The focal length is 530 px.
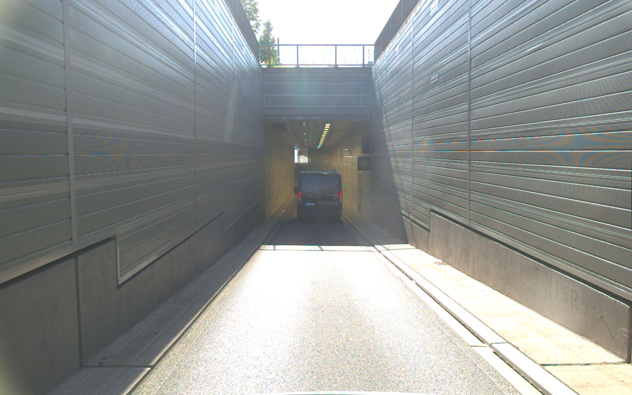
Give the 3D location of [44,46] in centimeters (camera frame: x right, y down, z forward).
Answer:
(-205, -104, 393)

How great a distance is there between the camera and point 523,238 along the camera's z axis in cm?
717

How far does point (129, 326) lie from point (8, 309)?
95.0 inches

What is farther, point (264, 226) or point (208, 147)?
point (264, 226)

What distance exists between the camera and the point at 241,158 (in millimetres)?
15748

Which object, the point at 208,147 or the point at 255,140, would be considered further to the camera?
the point at 255,140

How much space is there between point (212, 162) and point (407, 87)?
22.9 feet

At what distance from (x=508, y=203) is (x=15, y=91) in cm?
645

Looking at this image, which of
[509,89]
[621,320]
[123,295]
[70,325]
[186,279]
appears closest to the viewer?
[70,325]

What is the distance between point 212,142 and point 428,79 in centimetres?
539

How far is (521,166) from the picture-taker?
7268mm

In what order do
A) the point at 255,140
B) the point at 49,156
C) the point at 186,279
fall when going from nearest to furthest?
the point at 49,156 → the point at 186,279 → the point at 255,140

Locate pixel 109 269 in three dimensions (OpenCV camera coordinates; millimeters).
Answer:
(-2048, 695, 5137)

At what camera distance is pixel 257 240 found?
1540cm

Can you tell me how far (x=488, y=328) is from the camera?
19.7ft

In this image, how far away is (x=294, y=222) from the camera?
23.6 metres

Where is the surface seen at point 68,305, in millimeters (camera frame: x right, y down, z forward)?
(-2022, 848, 4262)

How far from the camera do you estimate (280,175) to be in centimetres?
3737

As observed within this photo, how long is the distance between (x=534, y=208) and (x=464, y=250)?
10.6 ft

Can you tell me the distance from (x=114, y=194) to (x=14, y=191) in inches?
70.0

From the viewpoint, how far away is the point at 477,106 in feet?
30.0

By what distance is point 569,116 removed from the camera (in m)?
5.93

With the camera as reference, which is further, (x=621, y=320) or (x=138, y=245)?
(x=138, y=245)
